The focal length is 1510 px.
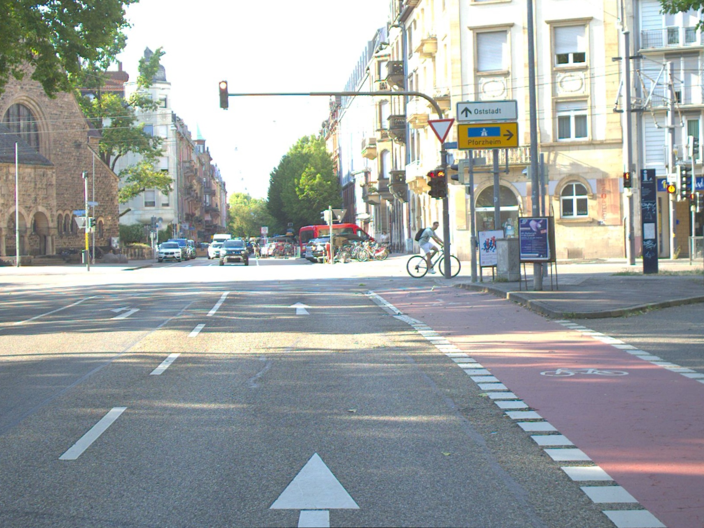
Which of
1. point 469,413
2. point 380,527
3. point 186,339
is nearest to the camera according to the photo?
point 380,527

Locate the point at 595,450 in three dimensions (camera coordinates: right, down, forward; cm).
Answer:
(165, 126, 1020)

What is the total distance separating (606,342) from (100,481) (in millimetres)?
10924

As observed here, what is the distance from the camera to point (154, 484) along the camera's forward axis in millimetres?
9020

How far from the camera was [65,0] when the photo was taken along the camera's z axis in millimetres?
41445

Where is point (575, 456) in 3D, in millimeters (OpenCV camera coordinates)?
(1479, 1264, 9980)

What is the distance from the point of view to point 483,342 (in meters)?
19.4

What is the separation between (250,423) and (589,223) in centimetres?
6265

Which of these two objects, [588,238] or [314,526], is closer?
[314,526]

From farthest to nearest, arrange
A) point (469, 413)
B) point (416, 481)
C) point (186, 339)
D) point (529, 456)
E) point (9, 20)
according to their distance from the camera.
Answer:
point (9, 20) → point (186, 339) → point (469, 413) → point (529, 456) → point (416, 481)

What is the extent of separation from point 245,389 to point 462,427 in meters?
3.60

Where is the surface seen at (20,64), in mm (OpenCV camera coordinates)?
(-10745, -6429, 48846)

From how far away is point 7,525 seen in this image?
7751mm

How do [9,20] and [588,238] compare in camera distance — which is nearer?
[9,20]

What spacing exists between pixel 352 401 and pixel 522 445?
285 cm

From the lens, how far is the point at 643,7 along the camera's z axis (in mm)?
71856

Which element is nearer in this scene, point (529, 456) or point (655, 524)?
point (655, 524)

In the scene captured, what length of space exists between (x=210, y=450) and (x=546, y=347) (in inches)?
344

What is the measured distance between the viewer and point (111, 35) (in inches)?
1728

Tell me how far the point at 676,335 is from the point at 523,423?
9004mm

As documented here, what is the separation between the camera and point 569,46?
7337cm

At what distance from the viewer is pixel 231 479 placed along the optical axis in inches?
361

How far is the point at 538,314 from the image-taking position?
24.8 meters
